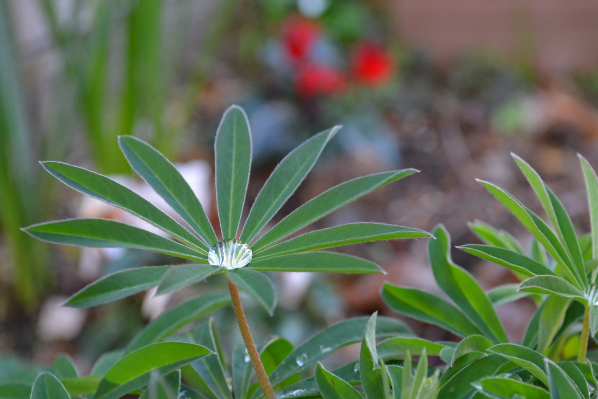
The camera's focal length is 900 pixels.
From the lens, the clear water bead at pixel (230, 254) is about 199mm away.
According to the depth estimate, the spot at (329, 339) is 227mm from the camera.
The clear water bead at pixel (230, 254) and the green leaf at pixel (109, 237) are 26mm apart.
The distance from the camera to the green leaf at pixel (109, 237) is 189mm.
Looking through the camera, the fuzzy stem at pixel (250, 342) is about 193mm away.
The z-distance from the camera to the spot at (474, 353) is 200mm.
